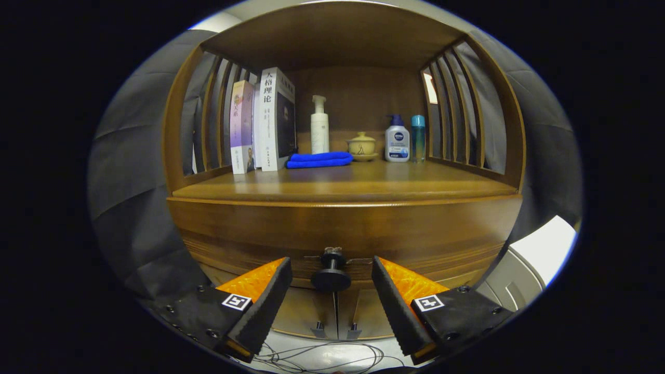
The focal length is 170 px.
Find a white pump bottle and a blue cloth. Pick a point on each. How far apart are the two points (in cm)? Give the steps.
White pump bottle: at (319, 117), depth ≈ 35.7 cm
Blue cloth: at (333, 159), depth ≈ 33.8 cm
Gap in the image plane ≈ 12.7 cm
Depth gap = 35.7 - 33.8 = 1.9 cm
Distance = √(gap in the image plane² + depth gap²) = √(12.7² + 1.9²) = 12.8 cm
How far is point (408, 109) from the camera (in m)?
0.421
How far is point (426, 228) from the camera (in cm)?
15.4
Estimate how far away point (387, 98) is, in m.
0.415
